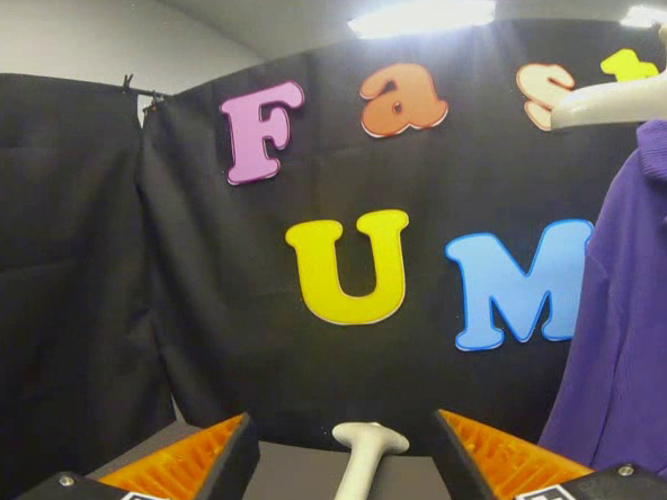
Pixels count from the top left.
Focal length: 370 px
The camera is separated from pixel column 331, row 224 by 939 mm.
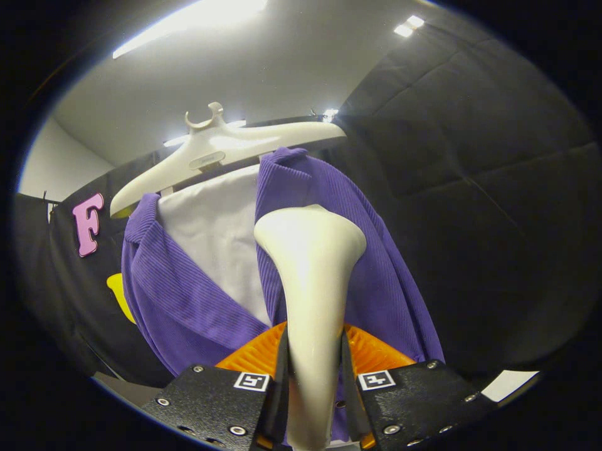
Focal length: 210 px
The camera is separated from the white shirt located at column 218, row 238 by 208 mm.
